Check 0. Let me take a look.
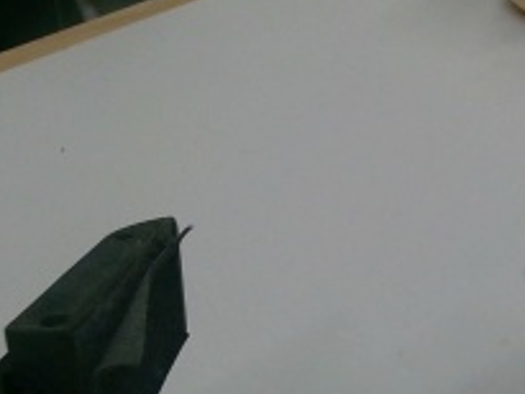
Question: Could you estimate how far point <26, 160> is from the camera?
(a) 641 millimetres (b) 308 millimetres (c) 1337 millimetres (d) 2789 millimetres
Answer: b

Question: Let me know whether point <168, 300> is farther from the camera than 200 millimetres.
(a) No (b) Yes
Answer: a

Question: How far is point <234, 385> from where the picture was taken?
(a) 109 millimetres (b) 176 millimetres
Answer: b

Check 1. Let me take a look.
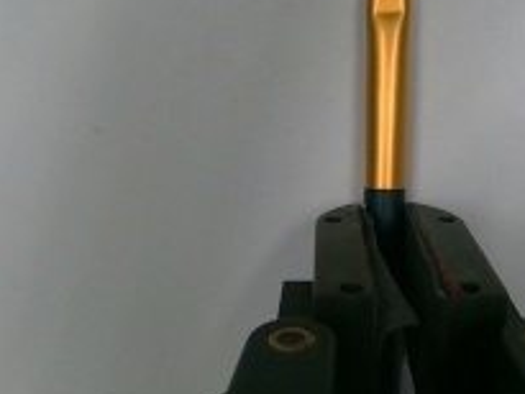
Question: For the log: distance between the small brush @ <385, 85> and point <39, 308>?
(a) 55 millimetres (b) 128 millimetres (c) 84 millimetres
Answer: c

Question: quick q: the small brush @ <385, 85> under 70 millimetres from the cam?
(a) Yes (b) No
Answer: b

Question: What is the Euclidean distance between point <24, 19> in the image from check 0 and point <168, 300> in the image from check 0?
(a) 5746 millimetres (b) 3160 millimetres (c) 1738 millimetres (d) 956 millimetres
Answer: c

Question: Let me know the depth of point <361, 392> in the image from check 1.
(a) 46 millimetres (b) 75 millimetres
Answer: b

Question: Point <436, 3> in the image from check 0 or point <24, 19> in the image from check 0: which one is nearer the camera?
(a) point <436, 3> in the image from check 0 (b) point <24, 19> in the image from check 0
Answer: a

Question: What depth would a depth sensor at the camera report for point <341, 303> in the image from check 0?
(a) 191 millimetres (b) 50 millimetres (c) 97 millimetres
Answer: a

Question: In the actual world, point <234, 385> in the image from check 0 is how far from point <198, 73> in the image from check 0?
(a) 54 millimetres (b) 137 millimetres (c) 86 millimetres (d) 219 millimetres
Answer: d

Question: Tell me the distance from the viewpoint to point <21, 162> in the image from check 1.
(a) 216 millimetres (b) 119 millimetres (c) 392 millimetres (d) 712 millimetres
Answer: b

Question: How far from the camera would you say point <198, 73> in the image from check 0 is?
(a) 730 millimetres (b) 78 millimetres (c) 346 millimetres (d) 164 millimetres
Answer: c

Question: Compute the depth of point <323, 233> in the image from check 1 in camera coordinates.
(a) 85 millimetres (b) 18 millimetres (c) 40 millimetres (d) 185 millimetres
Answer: a

